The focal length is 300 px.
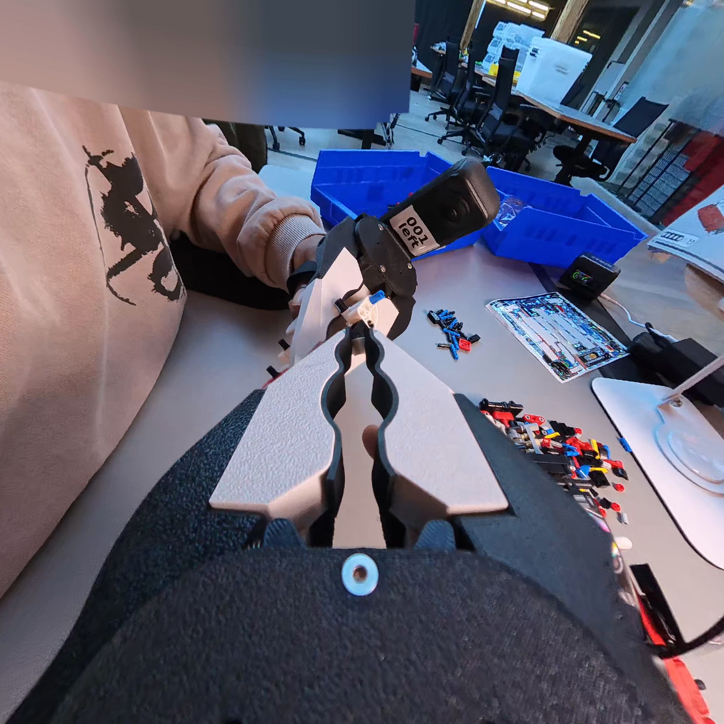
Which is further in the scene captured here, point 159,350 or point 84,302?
point 159,350

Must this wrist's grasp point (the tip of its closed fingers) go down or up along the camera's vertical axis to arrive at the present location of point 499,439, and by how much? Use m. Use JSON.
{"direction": "down", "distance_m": 0.035}

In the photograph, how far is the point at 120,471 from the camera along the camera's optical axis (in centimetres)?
22.9

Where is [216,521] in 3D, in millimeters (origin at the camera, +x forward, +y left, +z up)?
(61, 29, -32)

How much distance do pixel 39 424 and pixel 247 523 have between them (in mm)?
206

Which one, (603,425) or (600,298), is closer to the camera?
(603,425)

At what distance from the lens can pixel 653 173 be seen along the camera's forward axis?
4.099m

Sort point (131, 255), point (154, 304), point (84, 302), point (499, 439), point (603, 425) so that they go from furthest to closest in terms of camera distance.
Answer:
point (603, 425)
point (154, 304)
point (131, 255)
point (84, 302)
point (499, 439)

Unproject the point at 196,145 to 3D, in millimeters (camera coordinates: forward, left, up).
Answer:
(307, 168, 219)

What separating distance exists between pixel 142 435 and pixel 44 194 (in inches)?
6.87

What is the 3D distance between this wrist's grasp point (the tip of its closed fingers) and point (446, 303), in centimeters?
35.6

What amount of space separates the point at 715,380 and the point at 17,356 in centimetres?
71.3

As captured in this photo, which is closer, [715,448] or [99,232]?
[99,232]

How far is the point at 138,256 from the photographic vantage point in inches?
10.02

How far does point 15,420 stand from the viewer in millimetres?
167

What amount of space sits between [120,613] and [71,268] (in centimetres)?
23.2

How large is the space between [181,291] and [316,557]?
0.335 m

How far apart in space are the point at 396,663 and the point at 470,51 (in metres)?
5.191

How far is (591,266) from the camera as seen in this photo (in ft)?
1.843

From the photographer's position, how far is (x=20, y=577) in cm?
18.2

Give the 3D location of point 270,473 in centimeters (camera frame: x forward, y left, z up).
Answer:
(7.0, 2.1, -2.6)

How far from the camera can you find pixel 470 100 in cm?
389.2

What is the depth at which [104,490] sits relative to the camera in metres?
0.220

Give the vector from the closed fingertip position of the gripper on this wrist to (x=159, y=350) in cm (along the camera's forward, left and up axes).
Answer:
(12.7, 18.7, -0.3)

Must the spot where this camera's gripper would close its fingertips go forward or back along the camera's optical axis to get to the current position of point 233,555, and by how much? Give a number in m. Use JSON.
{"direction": "back", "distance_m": 0.101}

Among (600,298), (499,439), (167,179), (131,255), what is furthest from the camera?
(600,298)

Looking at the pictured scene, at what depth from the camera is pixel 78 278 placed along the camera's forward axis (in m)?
0.201
